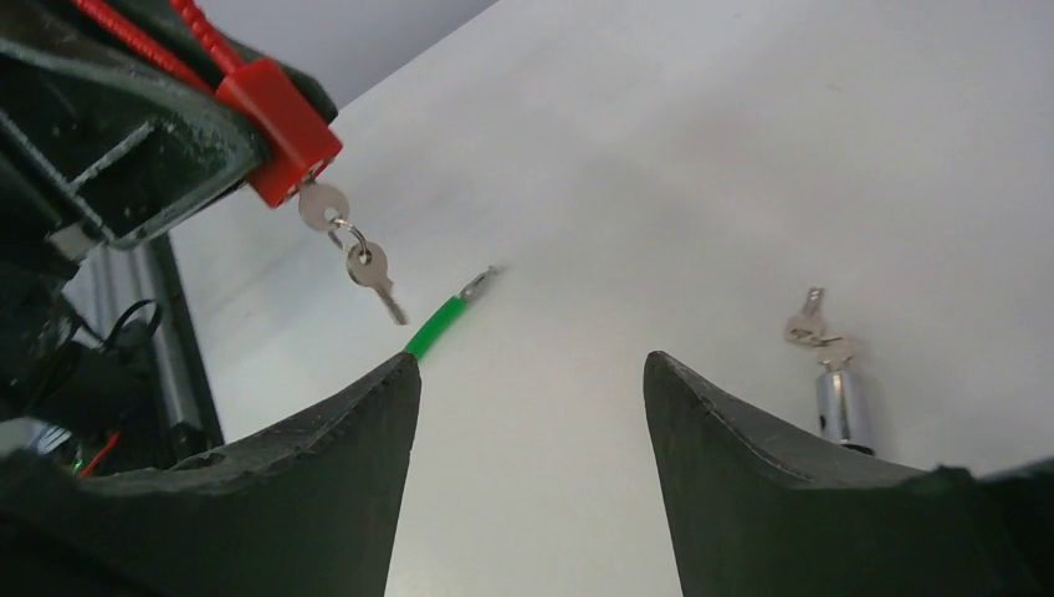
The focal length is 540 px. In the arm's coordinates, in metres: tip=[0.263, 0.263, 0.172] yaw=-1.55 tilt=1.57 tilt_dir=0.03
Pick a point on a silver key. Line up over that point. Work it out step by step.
Silver key: pixel (367, 260)
Where the gripper would land: (639, 529)
Offset right in the image ≈ -0.048 m
Offset up in the image ≈ 0.038 m
Image right, in the arm's axes = (cos(yaw), sin(yaw)) = (cos(-1.55), sin(-1.55)) = (0.021, -1.000)
Image up, in the arm's axes = (-sin(yaw), cos(yaw)) = (1.000, 0.021)
Move = offset right × image right + offset up × image up = -0.048 × (0.021, -1.000) + 0.038 × (1.000, 0.021) = (0.037, 0.049) m
New position = tip + move = (0.263, 0.263) + (0.037, 0.049) = (0.300, 0.312) m
Distance to move = √(0.037² + 0.049²) = 0.061 m
Lined up already (within 0.02 m)? 0.061 ≥ 0.02, so no
